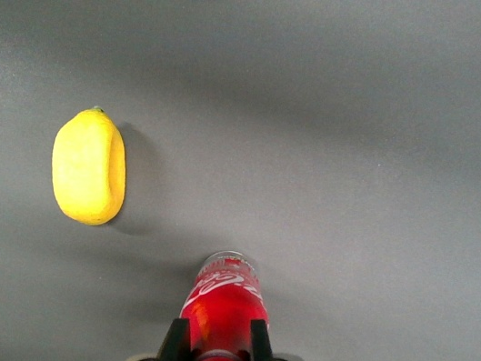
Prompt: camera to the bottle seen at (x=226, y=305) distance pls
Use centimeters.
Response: 17.0 cm

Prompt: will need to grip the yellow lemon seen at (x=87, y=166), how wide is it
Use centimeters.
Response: 5.3 cm

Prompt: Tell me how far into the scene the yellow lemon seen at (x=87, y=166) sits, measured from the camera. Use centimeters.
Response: 24.0 cm

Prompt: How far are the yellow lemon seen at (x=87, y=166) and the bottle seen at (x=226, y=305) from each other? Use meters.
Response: 0.143 m

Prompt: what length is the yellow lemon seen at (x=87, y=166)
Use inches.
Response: 3.3 in

